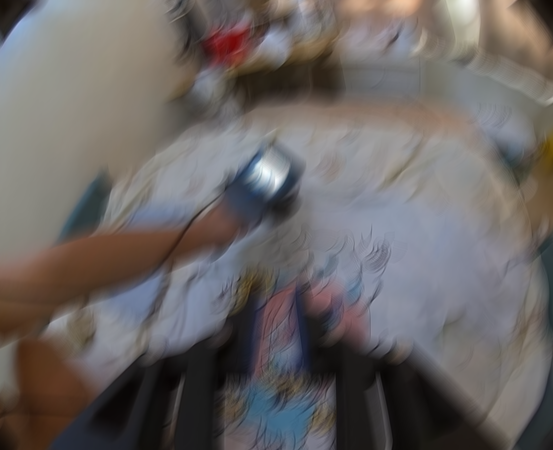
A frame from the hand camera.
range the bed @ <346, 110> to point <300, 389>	81.4 cm
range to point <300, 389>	31.2 cm
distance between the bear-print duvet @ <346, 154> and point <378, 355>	54.4 cm
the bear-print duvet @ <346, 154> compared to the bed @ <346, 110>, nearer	the bear-print duvet
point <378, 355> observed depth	7.0 cm
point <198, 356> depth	6.7 cm
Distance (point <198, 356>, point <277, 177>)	31.6 cm
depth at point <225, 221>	37.9 cm
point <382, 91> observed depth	90.3 cm
